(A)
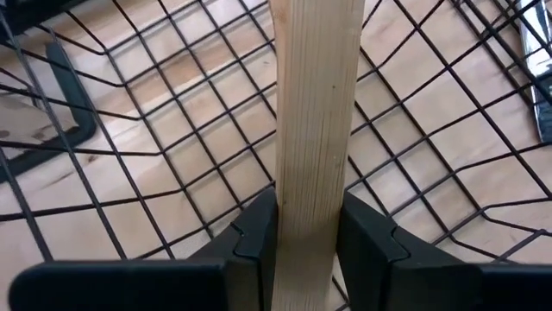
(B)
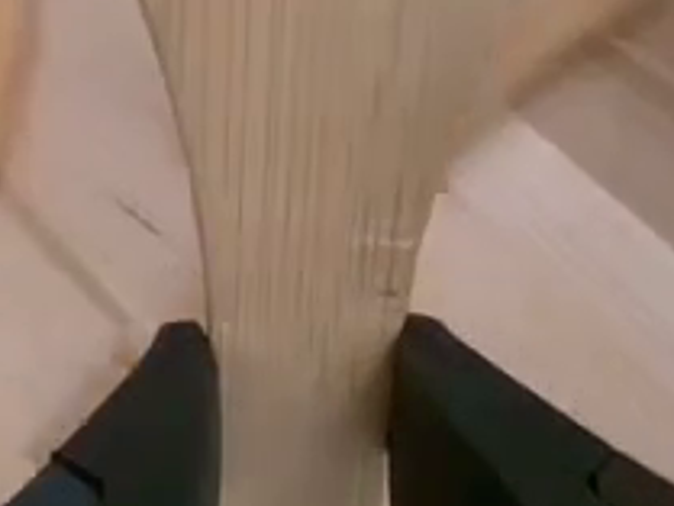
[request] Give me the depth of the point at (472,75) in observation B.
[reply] 3.9 inches
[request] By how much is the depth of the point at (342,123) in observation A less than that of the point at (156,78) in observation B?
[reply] 6.3 inches
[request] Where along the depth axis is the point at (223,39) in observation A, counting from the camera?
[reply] 7.8 inches
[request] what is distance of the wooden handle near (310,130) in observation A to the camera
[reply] 3.1 inches
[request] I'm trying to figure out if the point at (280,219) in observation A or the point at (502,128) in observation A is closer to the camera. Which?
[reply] the point at (280,219) in observation A
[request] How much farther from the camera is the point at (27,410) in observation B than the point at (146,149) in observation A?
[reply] 2.3 inches
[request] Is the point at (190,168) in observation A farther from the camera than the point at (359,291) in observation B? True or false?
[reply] true
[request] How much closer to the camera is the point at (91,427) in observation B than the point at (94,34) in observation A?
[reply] 4.9 inches
